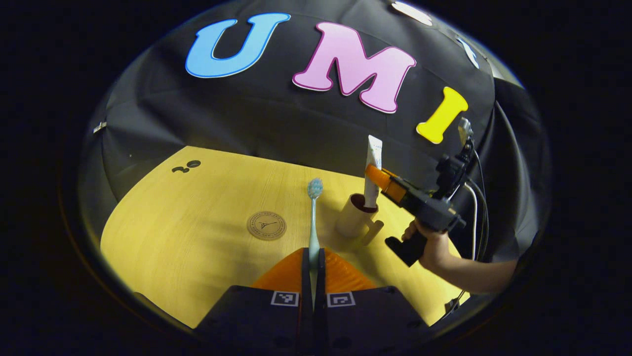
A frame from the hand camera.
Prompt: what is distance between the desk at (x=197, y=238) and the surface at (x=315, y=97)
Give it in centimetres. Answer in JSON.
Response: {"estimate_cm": 51.9}

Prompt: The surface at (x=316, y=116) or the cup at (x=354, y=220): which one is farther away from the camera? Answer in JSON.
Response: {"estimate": "surface at (x=316, y=116)"}

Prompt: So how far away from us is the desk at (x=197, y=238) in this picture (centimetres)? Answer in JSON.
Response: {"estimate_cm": 24.2}

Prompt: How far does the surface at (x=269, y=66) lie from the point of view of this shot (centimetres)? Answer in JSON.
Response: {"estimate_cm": 32.2}

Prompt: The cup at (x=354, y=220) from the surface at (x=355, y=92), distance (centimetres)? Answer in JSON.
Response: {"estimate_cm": 42.3}

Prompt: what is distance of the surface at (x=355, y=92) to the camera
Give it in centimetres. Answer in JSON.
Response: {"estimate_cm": 41.0}

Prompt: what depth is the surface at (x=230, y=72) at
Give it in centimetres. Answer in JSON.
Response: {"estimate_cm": 30.7}

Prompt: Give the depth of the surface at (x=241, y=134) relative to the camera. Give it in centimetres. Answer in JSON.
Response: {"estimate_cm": 49.9}

